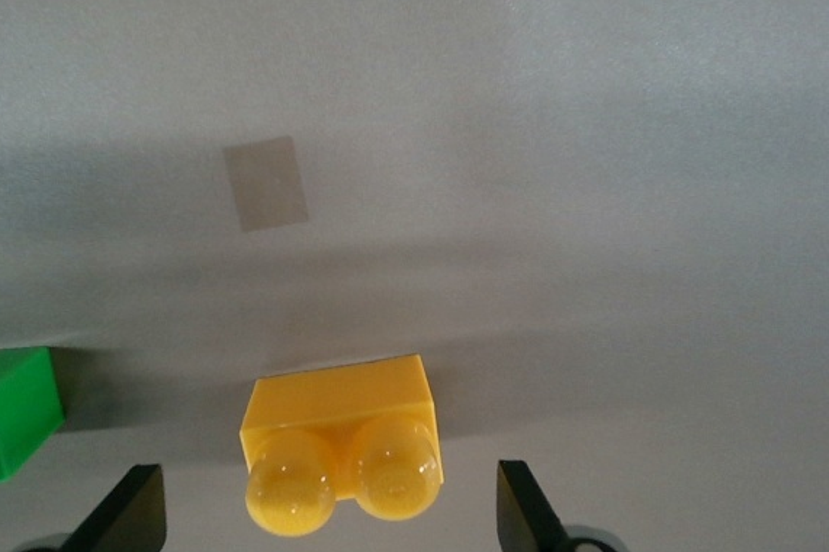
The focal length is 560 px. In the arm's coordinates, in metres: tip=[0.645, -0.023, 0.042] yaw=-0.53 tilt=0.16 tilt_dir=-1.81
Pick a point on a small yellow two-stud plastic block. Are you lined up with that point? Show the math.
Small yellow two-stud plastic block: pixel (346, 432)
Going straight down, the gripper lands at: (334, 438)
Offset right in the picture: about 0.004 m
Offset up in the picture: about 0.001 m
Picture right, in the arm's axes = (cos(yaw), sin(yaw)) = (cos(-0.53), sin(-0.53)) = (0.863, -0.506)
Picture up, in the arm's axes = (-sin(yaw), cos(yaw)) = (0.506, 0.863)
Move = offset right * picture right + offset up * picture up = 0.004 * (0.863, -0.506) + 0.001 * (0.506, 0.863) = (0.004, -0.001) m
Goal = tip + move = (0.645, -0.023) + (0.004, -0.001) = (0.649, -0.024) m
Length of the move = sqrt(0.004^2 + (-0.001)^2) = 0.004 m
Lined up (within 0.02 m)? 0.004 < 0.02, so yes
